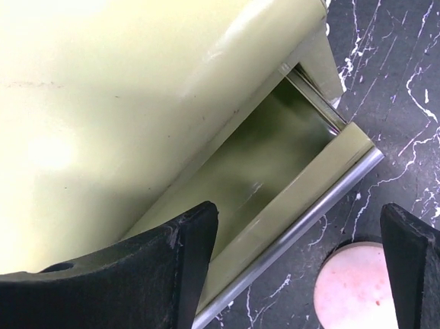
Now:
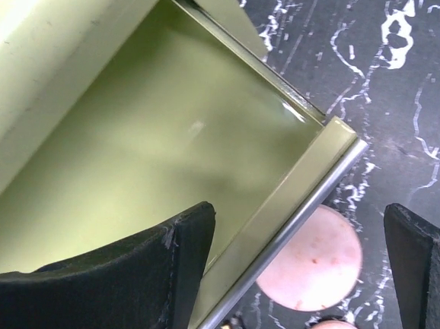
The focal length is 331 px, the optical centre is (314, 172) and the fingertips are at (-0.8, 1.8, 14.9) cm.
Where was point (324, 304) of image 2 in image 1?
out of view
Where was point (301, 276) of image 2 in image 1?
[363, 316]
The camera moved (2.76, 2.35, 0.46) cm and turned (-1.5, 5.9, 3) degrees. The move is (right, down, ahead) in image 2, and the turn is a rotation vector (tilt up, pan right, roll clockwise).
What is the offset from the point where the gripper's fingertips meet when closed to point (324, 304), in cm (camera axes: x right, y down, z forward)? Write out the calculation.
Match in image 1: out of view, so can't triangulate
Estimated depth ~ 26.2 cm
Right of the camera = (x - centre x) * depth / focal length = (324 - 314) * 26.2 / 331 = 0.8 cm
Down from the camera = (y - centre y) * depth / focal length = (304 - 172) * 26.2 / 331 = 10.4 cm
Offset = (right, down, depth) - fingertips = (0.8, 10.4, 26.2) - (-0.8, 1.8, 14.9) = (1.6, 8.6, 11.3) cm
Between the fingers? no
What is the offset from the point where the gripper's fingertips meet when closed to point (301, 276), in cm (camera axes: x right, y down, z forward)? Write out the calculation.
Match in image 1: (363, 316)
Lens distortion: small
Corrected for the turn = (363, 316) rotated by (1.5, -5.9, -3) degrees = (335, 303)
Shift in x = 335 - 301 = 34 px
Pixels from centre = 335 - 314 = 21 px
Depth = (focal length * move right - pixels from centre * move ahead) / shift = (331 * 2.76 - 21 * 0.46) / 34 = (913.56 - 9.66) / 34 = 903.9 / 34 = 26.6 cm
Right of the camera = (x - centre x) * depth / focal length = (301 - 314) * 26.6 / 331 = -1.0 cm
Down from the camera = (y - centre y) * depth / focal length = (276 - 172) * 26.6 / 331 = 8.4 cm
Offset = (right, down, depth) - fingertips = (-1.0, 8.4, 26.6) - (-0.8, 1.8, 14.9) = (-0.2, 6.6, 11.7) cm
Between the fingers? no
